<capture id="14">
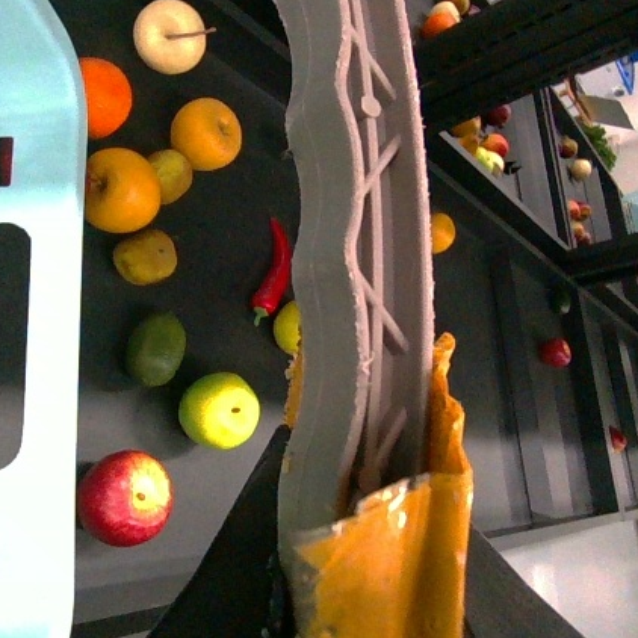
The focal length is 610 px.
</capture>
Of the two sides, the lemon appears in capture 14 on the left.
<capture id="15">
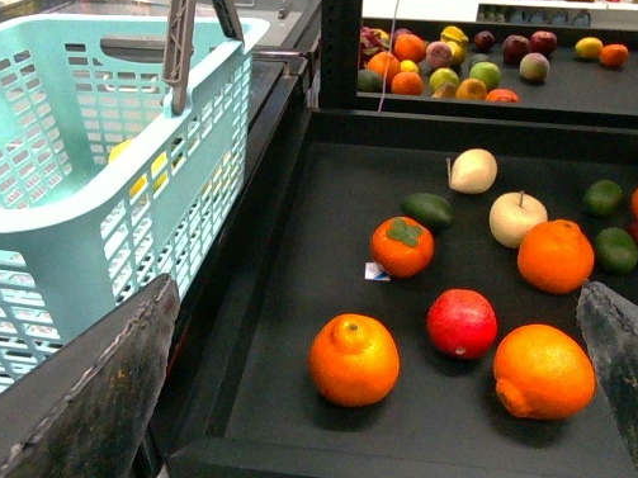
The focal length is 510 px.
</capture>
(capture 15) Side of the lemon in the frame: right.
